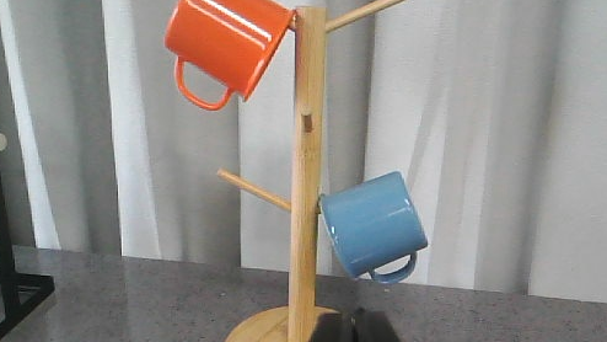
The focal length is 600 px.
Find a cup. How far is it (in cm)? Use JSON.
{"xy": [225, 27], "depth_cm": 41.3}
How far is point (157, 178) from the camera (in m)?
0.650
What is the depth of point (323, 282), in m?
0.656
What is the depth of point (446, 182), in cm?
61.2
